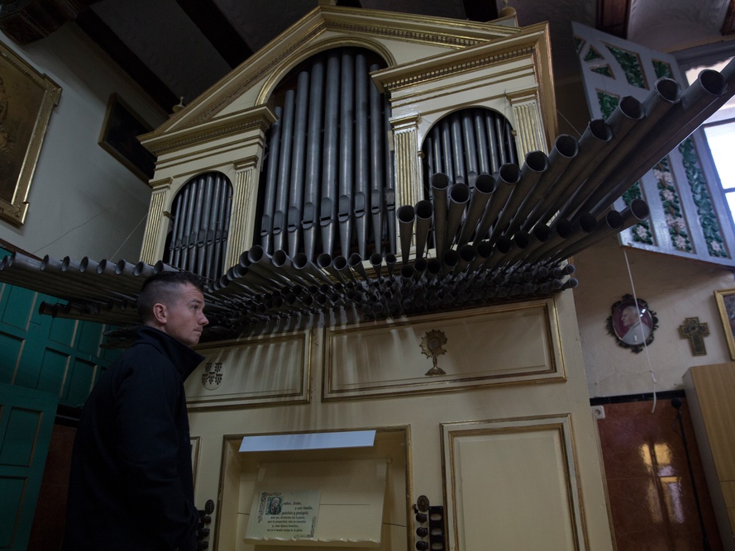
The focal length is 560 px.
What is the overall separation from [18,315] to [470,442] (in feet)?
11.0

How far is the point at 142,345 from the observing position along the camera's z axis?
201 centimetres

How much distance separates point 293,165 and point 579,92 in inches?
142

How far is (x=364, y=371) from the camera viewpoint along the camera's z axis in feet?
10.7

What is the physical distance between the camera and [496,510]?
2691mm

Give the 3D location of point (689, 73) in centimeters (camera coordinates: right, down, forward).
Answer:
(338, -212, 591)

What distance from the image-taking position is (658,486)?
4197 mm

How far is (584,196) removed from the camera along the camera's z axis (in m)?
2.43

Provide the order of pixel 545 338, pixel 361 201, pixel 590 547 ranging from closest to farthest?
pixel 590 547 → pixel 545 338 → pixel 361 201

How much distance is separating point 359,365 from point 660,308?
296 cm

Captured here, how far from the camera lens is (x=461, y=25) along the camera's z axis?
4078mm

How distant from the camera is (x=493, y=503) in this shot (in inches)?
107

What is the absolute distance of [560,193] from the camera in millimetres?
2366

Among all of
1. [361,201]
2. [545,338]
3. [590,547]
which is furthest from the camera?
[361,201]

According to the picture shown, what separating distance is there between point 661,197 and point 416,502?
11.9 ft

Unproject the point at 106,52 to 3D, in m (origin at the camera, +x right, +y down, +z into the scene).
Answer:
(-2.63, -2.25, 5.70)

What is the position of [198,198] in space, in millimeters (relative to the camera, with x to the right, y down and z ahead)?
(-1300, -593, 4356)

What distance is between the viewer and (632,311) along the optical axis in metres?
4.87

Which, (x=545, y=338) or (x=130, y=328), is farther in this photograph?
(x=130, y=328)

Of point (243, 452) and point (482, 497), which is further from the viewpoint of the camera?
point (243, 452)

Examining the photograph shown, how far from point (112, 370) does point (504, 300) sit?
2020mm

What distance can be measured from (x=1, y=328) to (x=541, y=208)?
371cm

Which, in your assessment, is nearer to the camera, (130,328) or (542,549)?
(542,549)
